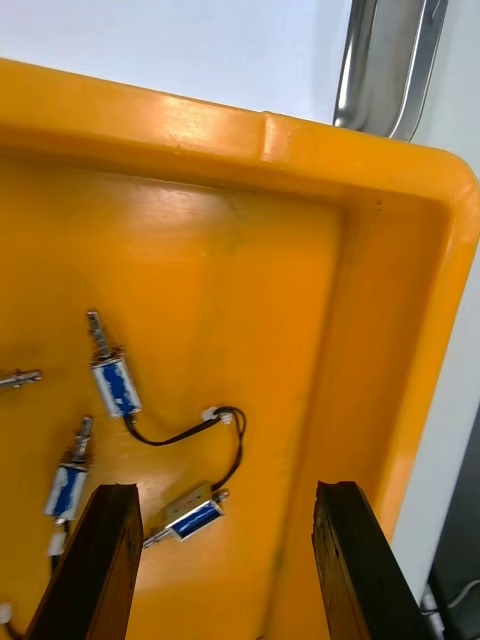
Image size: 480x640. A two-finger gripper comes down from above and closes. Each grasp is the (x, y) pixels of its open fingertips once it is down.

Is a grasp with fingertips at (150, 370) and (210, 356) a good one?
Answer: No

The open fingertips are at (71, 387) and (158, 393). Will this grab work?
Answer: Yes

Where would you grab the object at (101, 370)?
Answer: [[78, 391], [153, 366]]

